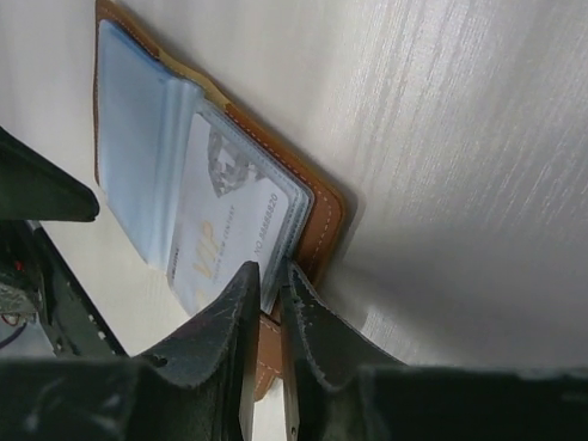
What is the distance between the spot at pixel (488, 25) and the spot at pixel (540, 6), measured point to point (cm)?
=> 1.0
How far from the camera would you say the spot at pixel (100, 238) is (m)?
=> 0.293
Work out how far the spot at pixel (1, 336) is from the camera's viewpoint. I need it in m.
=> 0.707
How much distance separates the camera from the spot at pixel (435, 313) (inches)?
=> 4.7
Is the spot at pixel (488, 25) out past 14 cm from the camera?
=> no
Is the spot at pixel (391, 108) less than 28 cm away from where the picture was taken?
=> yes
